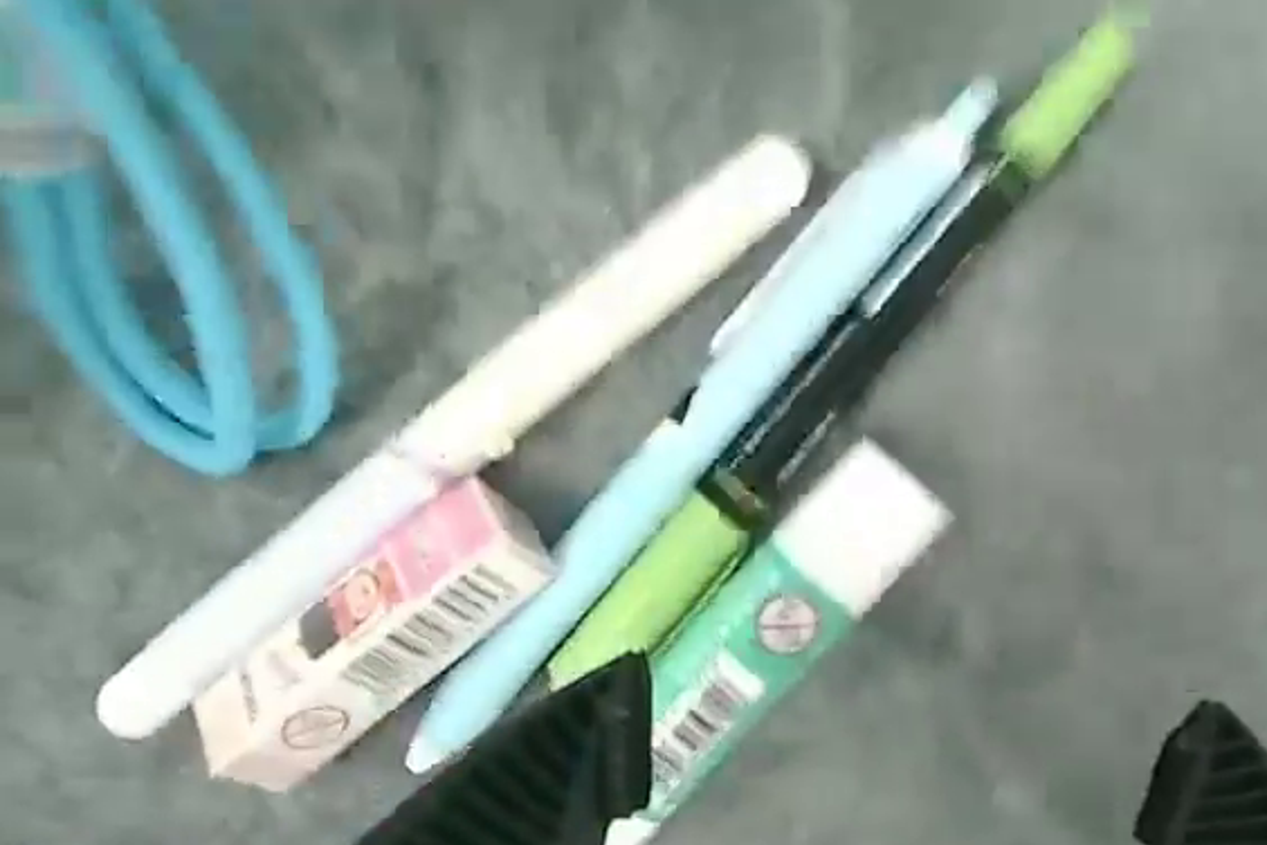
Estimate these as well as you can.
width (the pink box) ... 0.8 inches
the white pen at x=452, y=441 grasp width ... 0.5 inches
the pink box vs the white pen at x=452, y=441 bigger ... the white pen
